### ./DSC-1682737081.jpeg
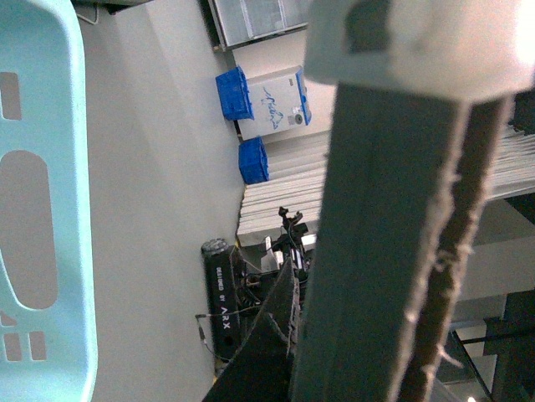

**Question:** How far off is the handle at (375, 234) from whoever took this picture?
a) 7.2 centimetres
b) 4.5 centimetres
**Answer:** a

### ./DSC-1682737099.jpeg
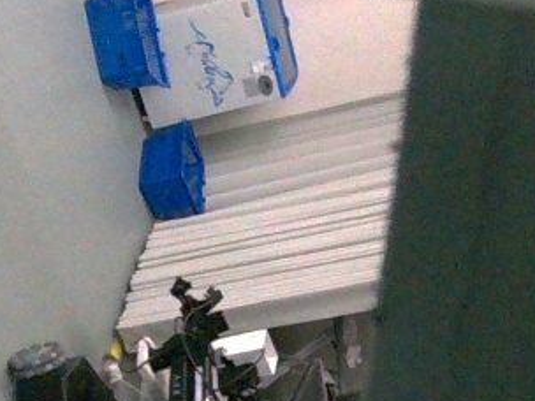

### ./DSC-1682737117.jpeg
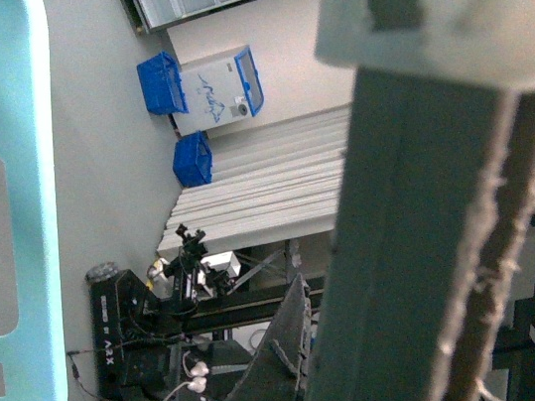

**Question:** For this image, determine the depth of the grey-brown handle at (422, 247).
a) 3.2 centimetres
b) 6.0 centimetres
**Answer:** b

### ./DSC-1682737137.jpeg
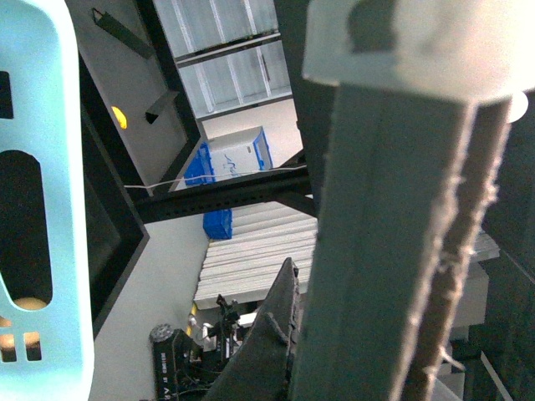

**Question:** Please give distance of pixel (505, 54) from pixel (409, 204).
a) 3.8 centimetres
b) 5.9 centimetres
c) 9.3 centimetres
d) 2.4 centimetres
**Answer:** a

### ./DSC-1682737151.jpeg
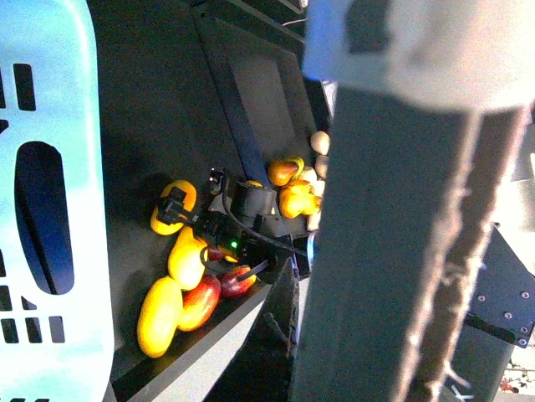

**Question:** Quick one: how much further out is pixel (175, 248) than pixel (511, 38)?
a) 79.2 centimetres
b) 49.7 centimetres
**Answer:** b

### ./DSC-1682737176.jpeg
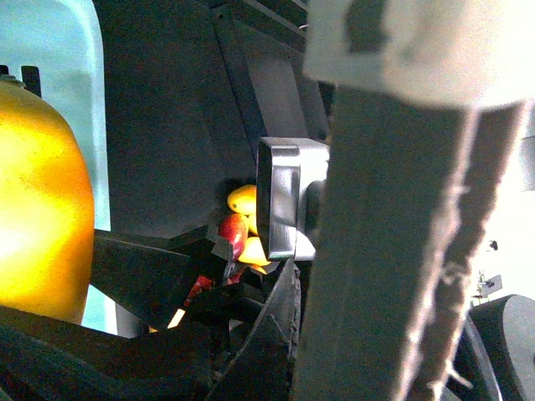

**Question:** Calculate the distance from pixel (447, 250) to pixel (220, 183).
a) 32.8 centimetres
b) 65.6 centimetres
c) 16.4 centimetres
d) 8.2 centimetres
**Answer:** b

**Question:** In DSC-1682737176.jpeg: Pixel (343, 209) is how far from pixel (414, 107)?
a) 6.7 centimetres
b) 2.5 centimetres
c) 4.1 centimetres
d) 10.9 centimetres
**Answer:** b

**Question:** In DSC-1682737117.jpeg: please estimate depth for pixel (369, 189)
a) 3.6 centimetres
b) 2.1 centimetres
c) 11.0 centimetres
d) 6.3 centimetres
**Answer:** d

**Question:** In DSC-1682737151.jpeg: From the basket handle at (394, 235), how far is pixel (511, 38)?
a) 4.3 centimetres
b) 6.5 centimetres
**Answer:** a

